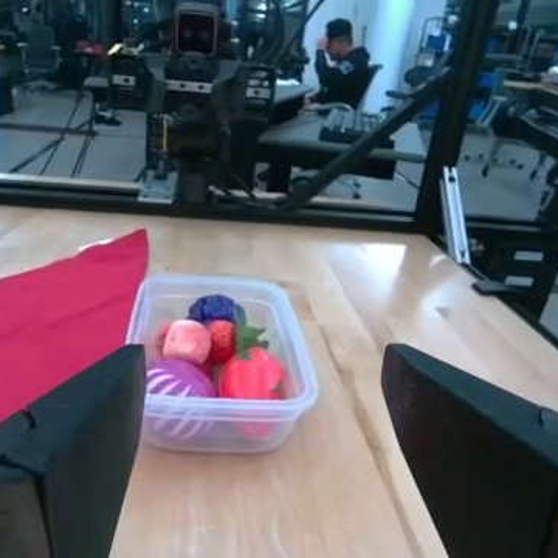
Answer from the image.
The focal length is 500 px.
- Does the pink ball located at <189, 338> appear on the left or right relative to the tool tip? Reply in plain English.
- The pink ball located at <189, 338>? left.
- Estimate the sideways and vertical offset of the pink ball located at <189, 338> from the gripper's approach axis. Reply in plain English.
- Go 3.3cm left and 9.5cm down.
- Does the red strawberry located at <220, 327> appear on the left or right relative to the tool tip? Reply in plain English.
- The red strawberry located at <220, 327>? left.
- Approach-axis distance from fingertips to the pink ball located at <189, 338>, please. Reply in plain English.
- Close to 20.8cm.
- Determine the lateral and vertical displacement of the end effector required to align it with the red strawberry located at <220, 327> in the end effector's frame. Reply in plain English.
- It's 1.2cm left and 9.7cm down.
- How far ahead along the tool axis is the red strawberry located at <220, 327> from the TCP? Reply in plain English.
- 23.1cm along the approach axis.
